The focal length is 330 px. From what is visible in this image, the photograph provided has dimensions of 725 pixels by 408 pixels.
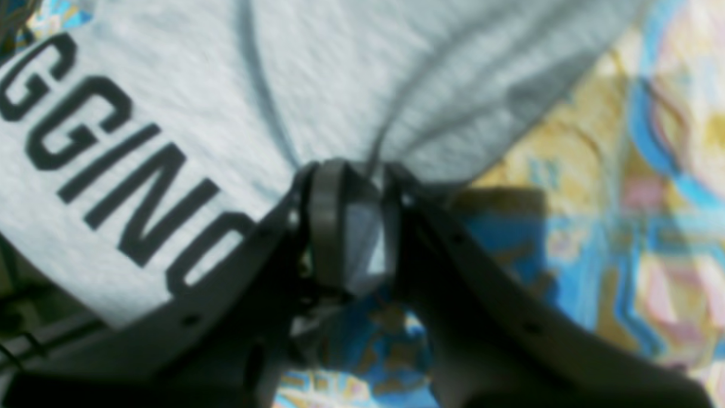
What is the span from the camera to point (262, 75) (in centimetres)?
13.7

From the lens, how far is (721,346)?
0.358 ft

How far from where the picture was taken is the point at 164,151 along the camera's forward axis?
0.492 feet

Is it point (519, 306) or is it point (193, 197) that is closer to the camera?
point (519, 306)

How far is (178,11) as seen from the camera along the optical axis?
0.141m

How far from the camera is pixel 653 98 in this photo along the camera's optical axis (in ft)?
0.341

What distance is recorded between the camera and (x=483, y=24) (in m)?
0.113

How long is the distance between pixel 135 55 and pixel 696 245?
9.14 inches

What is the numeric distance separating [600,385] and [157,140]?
6.87 inches

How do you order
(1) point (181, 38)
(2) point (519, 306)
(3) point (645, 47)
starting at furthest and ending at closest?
(1) point (181, 38) > (3) point (645, 47) > (2) point (519, 306)

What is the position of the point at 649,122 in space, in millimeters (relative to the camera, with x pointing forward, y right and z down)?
(105, 92, -26)

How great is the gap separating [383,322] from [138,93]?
0.152 meters

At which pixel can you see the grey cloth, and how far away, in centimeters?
(346, 79), 12.8 centimeters

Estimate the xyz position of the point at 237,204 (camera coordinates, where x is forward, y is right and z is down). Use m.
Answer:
(0.146, -0.056, 0.000)

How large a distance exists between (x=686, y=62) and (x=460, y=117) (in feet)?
0.222

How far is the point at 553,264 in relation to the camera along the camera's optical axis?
0.393ft

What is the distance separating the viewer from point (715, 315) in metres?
0.108

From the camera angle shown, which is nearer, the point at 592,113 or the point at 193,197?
the point at 592,113
